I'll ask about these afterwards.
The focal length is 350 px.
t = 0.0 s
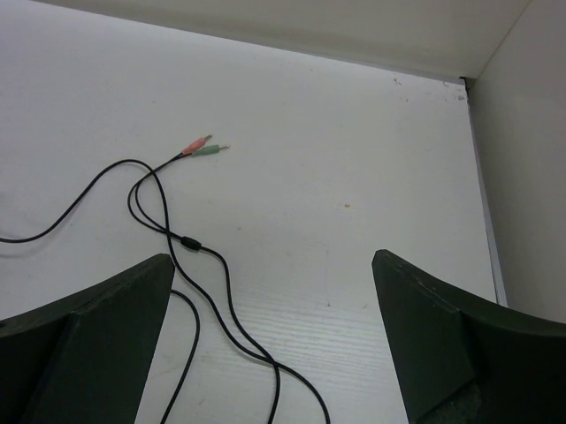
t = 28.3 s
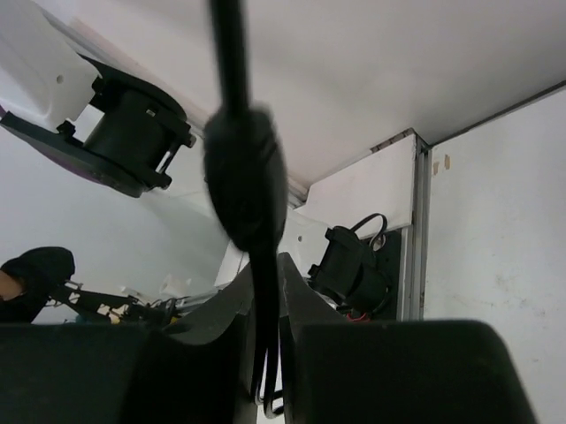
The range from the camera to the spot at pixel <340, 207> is 67.6 cm.
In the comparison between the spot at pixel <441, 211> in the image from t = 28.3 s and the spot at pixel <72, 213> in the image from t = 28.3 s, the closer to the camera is the spot at pixel <441, 211> in the image from t = 28.3 s.
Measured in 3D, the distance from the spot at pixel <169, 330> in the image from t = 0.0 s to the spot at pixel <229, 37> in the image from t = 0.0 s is 46.2 cm.
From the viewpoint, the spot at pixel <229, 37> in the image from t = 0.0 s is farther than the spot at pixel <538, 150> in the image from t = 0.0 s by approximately 15.4 cm.
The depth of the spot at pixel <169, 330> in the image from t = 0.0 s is 32.1 cm.
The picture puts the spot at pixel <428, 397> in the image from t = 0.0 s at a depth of 9.5 cm.
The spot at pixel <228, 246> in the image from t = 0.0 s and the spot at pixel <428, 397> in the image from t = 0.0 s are 29.1 cm apart.
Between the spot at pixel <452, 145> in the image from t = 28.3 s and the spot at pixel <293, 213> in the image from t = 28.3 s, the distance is 30.2 cm.
